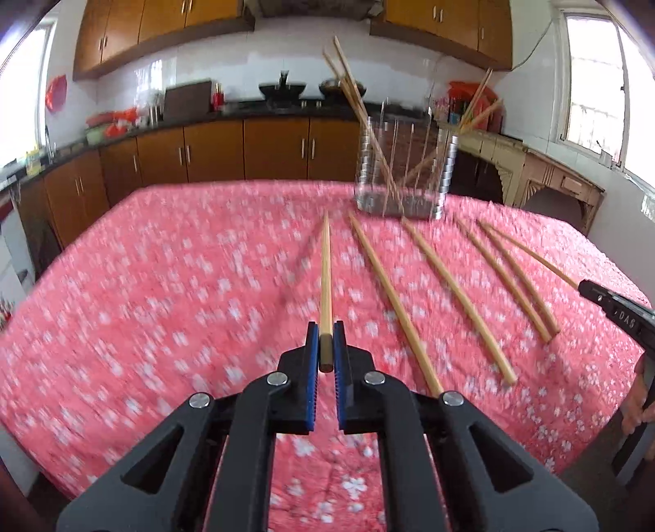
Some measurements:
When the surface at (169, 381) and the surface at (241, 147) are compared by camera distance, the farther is the surface at (241, 147).
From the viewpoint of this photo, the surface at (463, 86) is 1.42 metres away.
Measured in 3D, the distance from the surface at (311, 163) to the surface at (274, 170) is 0.21 metres.
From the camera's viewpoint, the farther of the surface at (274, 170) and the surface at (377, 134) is the surface at (274, 170).
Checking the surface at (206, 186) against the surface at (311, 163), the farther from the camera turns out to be the surface at (311, 163).
